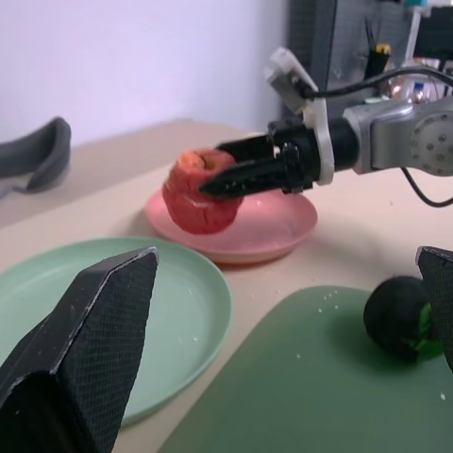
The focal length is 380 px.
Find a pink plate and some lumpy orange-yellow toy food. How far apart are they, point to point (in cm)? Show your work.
Pink plate: pixel (274, 221), depth ≈ 43.3 cm
Lumpy orange-yellow toy food: pixel (200, 214), depth ≈ 34.5 cm
Offset across the image ≈ 7.3 cm
Depth offset = 43.3 - 34.5 = 8.8 cm
Distance = sqrt(offset across the image^2 + depth offset^2) = sqrt(7.3^2 + 8.8^2) = 11.4 cm
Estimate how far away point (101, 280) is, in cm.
7.1
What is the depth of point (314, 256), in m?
0.380
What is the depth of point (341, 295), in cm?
32.2
